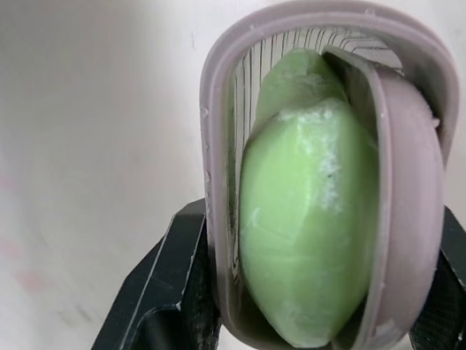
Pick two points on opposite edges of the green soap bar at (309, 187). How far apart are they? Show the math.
True span ~ 5.9 cm
Endpoints: (305, 348), (313, 52)
Span in the image = sqrt((313 - 305)**2 + (348 - 52)**2) = 296 px
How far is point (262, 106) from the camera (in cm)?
6.9
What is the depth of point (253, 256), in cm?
6.0
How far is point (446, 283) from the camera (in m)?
0.063
